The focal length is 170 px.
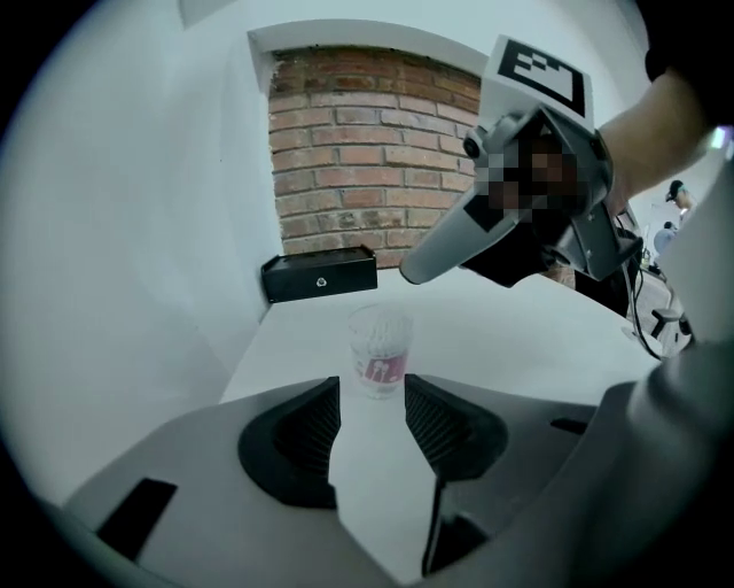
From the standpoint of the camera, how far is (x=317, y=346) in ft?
0.75

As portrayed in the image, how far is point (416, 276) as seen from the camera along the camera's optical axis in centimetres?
10.4

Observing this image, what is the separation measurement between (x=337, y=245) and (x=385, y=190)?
0.658ft

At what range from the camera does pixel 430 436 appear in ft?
0.20

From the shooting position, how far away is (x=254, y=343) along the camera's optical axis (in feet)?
0.75

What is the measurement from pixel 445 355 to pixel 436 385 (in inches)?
5.78

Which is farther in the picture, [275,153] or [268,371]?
[275,153]

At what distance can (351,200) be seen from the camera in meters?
0.42

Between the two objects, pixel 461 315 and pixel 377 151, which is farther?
pixel 377 151

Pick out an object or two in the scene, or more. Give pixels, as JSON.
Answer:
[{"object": "cotton swab container", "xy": [379, 355]}]

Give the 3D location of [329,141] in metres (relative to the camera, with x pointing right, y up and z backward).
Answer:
(-0.100, 0.383, -0.353)

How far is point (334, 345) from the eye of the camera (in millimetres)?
230

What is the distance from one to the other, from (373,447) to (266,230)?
0.44 m

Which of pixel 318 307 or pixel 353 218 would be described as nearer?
pixel 318 307

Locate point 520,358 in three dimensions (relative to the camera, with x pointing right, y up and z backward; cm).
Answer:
(19.4, -8.5, -17.3)

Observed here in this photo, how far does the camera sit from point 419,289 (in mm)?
375

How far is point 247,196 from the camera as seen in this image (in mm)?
275

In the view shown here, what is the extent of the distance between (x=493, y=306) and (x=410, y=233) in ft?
0.99
